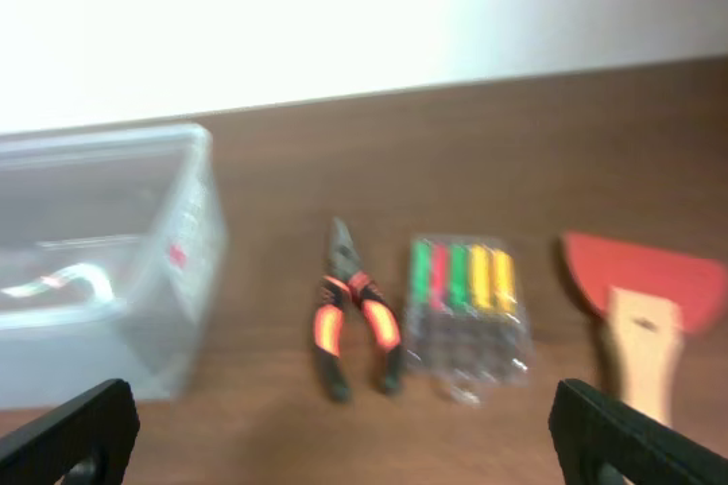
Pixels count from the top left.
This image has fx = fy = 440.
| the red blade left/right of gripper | Right |
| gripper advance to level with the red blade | 7.3 inches |
